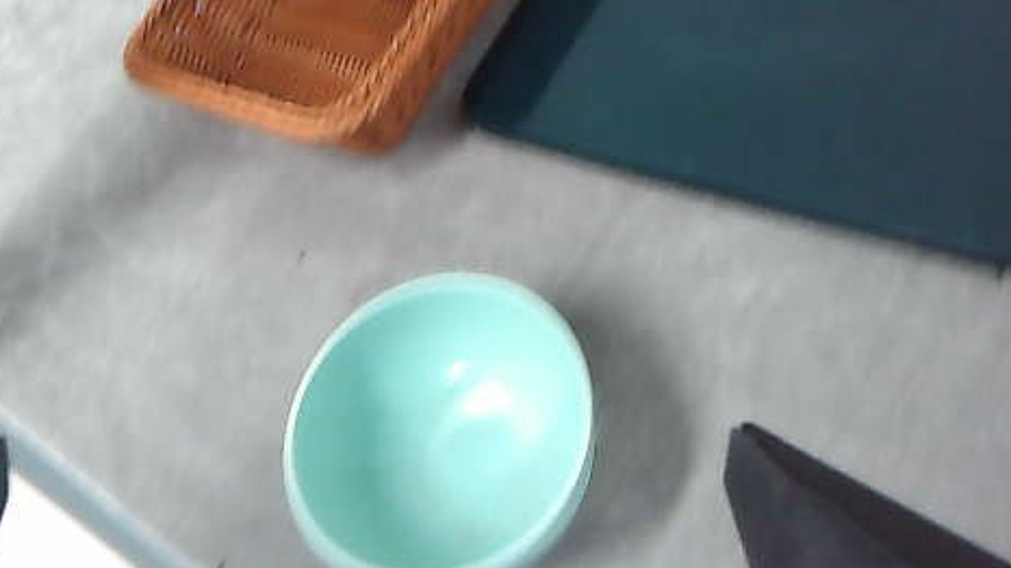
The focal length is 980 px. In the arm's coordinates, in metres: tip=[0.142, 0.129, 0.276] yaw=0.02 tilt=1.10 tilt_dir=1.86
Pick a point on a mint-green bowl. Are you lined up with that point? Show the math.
Mint-green bowl: at (439, 447)
Going straight down, the gripper lands: below the picture
Offset right in the picture ~ -0.093 m
Offset up in the picture ~ 0.124 m
Picture right, in the arm's axes = (cos(yaw), sin(yaw)) = (cos(0.02), sin(0.02)) = (1.000, 0.020)
Picture up, in the arm's axes = (-sin(yaw), cos(yaw)) = (-0.020, 1.000)
Move = offset right * picture right + offset up * picture up = -0.093 * (1.000, 0.020) + 0.124 * (-0.020, 1.000) = (-0.095, 0.122) m
Goal = tip + move = (0.142, 0.129) + (-0.095, 0.122) = (0.047, 0.251) m
Distance to move = sqrt((-0.095)**2 + 0.122**2) = 0.155 m
Lined up (within 0.02 m)? 0.155 >= 0.02, so no
